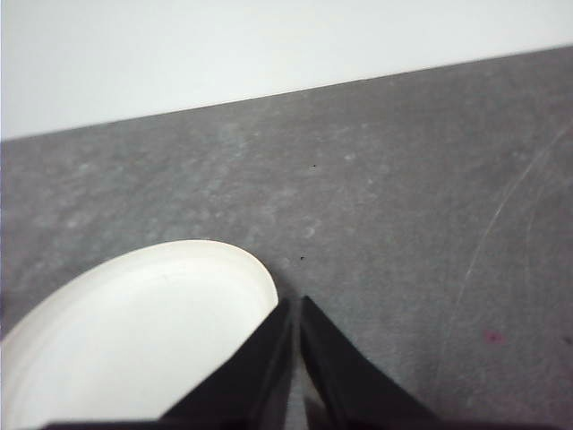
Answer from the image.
Input: Which of the spot at pixel (349, 92) or the spot at pixel (257, 383) is the shorter distance from the camera? Reply in plain English.
Output: The spot at pixel (257, 383) is closer to the camera.
Input: What's the z-distance of the spot at pixel (47, 123) from the camera? Reply in plain English.
Output: Roughly 32.7 in from the viewpoint.
Input: Find a plate. Give the pixel, then the depth in inches.
Output: (144, 336), 11.7 in
